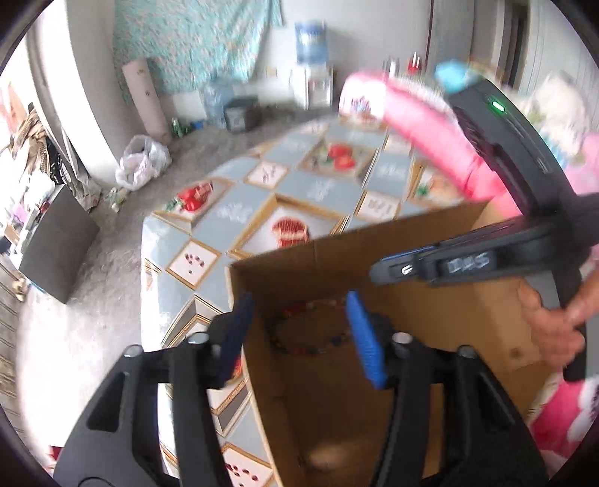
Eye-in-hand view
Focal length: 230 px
Q: Find the distance between the pink bed at (431, 124) and the camera. In centimetres, please. A rough figure will do.
A: 47 cm.
Q: Compute the depth of the blue fruit-patterned cloth at (262, 195) in camera coordinates. In centimetres, please. A rough figure will do.
A: 39 cm.
Q: Give me the range from the camera to the open cardboard box at (431, 225). In centimetres, please. A rough figure will do.
A: 22 cm.
Q: Who's farther from the camera here, the spot at (327, 379) or the spot at (310, 59)?
A: The spot at (310, 59).
Q: distance camera the spot at (157, 170)
In centimetres, please. A rough figure will do.
A: 124 cm.
